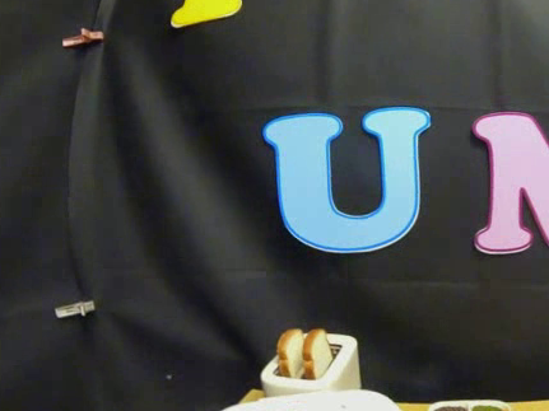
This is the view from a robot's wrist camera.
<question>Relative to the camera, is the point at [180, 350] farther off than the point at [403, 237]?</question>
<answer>yes</answer>
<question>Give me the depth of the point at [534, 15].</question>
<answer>approximately 637 millimeters</answer>
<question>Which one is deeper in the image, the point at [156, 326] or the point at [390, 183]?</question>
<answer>the point at [156, 326]</answer>
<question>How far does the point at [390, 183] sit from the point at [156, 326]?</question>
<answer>approximately 661 millimeters</answer>
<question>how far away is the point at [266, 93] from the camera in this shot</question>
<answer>approximately 857 millimeters</answer>
